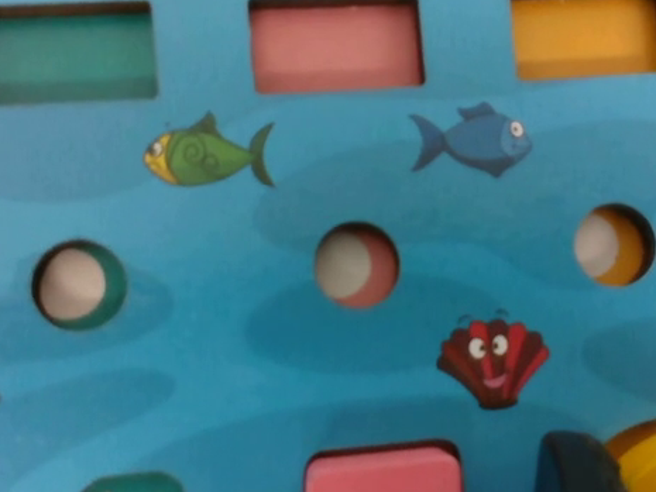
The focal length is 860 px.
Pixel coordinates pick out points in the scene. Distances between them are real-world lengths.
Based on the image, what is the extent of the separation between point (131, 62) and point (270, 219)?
1.09 inches

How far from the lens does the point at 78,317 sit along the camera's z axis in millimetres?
112

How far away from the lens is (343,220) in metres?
0.12

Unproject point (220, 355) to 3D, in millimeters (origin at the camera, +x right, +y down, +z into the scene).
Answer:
(-14, 14, 112)

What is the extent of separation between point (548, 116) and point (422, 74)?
18 mm

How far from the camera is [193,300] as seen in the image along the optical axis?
11.2 centimetres

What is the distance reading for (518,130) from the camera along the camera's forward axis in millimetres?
118

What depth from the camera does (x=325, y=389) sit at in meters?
0.11

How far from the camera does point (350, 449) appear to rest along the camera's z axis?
112 millimetres

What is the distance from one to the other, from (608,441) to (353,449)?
1.38 inches

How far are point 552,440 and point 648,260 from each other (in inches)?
1.19

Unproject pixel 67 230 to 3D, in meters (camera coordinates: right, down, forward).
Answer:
(-0.033, -0.002, 0.111)

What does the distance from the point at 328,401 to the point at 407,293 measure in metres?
0.02

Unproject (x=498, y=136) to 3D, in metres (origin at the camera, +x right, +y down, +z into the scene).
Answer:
(0.024, -0.015, 0.118)

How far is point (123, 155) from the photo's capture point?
4.44 inches

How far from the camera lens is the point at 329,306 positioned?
0.373ft

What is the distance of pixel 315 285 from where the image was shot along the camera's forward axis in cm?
11.4

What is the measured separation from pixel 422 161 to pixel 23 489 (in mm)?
66
